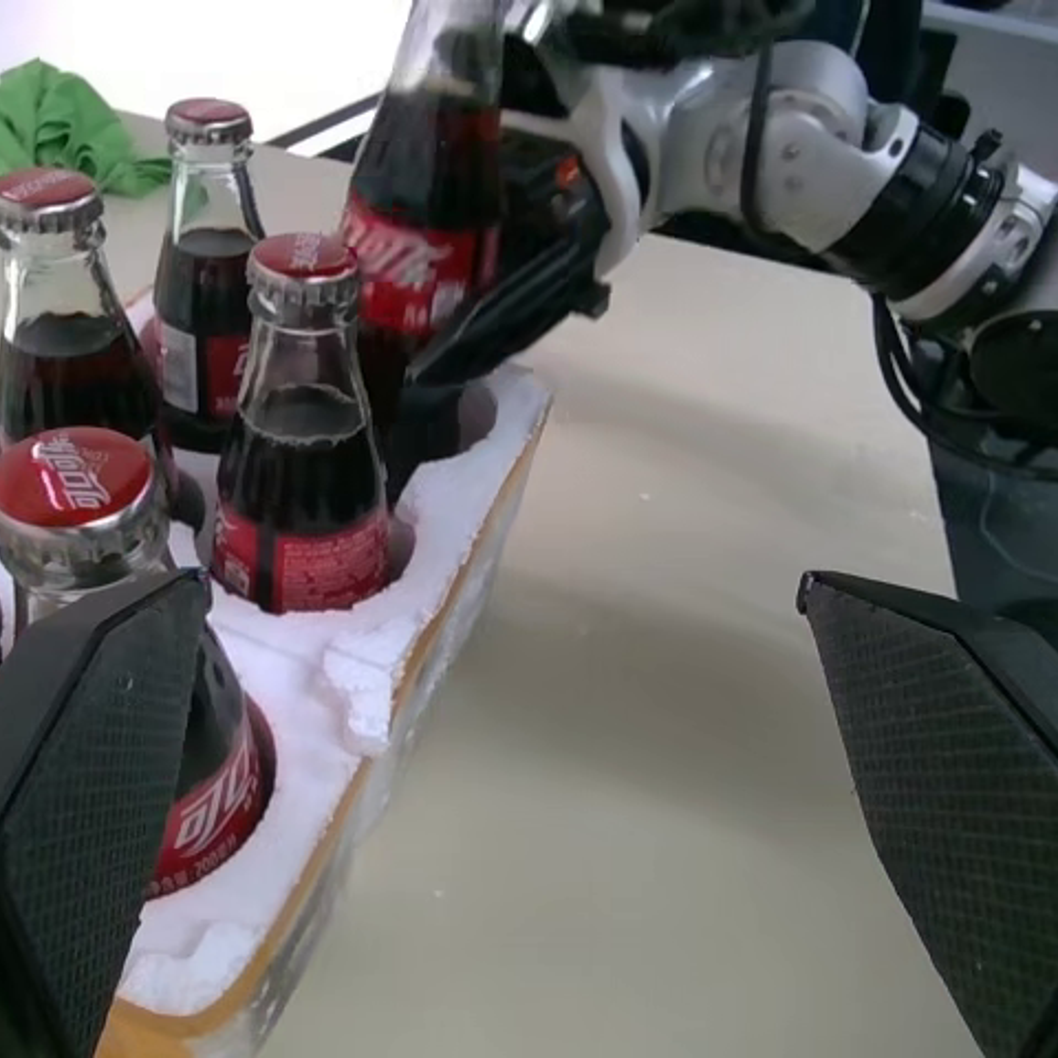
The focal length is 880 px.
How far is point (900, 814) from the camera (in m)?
0.082
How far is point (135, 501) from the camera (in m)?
0.155
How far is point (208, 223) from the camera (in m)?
0.297
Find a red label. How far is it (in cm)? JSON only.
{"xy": [419, 274], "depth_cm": 26.3}
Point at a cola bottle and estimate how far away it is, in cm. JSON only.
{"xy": [214, 225], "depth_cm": 29.7}
